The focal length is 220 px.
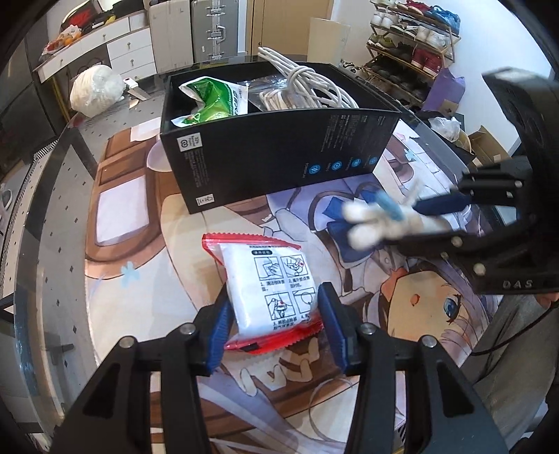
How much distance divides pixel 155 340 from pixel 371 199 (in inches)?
7.31

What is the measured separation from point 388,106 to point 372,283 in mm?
144

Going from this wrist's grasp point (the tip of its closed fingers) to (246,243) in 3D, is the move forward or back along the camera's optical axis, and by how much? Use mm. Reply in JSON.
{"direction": "back", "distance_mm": 19}

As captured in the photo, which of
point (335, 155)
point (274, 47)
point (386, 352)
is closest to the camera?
point (386, 352)

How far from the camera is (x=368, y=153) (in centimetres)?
16.6

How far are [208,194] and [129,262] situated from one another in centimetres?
7.8

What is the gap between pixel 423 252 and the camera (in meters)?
0.128

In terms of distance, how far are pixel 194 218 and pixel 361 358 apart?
0.140m

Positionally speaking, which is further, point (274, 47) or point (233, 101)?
point (274, 47)

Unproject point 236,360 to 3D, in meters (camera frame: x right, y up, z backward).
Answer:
(-0.024, -0.074, -0.107)

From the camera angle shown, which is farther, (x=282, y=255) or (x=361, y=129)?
(x=361, y=129)

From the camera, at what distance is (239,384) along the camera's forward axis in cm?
9.9

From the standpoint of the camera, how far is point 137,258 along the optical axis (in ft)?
0.428

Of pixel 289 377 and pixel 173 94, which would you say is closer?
pixel 289 377

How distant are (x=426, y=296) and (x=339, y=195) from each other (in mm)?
112

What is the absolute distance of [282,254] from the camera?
0.116m

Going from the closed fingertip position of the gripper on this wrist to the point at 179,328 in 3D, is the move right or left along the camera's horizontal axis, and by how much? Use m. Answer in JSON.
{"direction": "left", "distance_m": 0.039}

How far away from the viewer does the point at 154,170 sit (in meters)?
0.174

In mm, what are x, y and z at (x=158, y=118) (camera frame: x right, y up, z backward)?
(-159, 152, -225)

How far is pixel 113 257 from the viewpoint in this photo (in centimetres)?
12.8

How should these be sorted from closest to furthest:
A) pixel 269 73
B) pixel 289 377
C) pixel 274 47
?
pixel 289 377, pixel 269 73, pixel 274 47

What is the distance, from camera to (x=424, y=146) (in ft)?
0.811

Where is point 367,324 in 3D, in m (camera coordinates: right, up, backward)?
(0.036, -0.037, -0.076)

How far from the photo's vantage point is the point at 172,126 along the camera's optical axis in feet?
0.375

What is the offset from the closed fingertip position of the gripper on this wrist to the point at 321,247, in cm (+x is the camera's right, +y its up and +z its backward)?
(3.1, 2.4, -1.8)

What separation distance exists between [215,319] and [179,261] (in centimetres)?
6.7

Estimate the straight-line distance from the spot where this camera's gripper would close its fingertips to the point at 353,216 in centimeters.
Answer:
6.7
